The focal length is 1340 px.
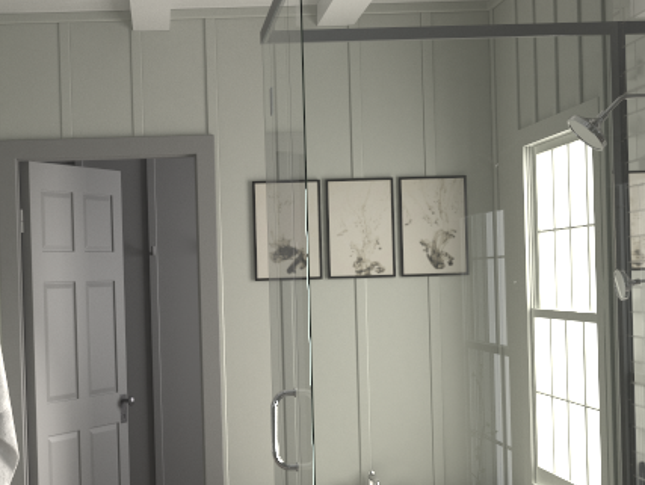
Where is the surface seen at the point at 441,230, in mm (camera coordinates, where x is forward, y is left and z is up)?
(3366, -292, 29)

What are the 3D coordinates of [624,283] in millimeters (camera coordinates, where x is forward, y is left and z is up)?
(3417, -743, -103)

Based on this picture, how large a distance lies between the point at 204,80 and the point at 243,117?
0.25m

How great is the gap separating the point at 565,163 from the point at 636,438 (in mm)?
704

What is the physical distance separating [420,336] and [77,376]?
3.41m

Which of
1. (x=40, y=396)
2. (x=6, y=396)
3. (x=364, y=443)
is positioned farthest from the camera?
(x=40, y=396)

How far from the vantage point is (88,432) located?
21.3 ft

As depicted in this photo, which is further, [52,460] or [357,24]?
[52,460]

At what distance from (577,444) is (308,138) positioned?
1011 mm

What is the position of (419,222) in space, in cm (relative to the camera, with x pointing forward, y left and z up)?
(336, -24, 5)

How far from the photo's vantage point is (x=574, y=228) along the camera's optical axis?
3405 millimetres

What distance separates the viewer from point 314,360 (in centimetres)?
332

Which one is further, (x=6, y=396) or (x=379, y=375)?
(x=6, y=396)

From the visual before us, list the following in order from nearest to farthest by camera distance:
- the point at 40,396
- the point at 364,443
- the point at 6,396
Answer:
the point at 364,443 → the point at 6,396 → the point at 40,396

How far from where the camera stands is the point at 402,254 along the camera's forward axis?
132 inches

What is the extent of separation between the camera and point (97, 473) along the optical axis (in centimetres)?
654

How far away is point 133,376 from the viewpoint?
740 cm

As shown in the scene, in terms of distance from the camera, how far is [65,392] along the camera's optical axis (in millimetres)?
6318

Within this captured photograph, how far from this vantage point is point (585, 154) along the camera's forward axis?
341 centimetres

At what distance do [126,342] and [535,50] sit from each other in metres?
4.43

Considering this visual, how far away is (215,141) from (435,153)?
2.92 meters

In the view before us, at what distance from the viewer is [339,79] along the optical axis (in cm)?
335

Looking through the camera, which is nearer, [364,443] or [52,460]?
[364,443]
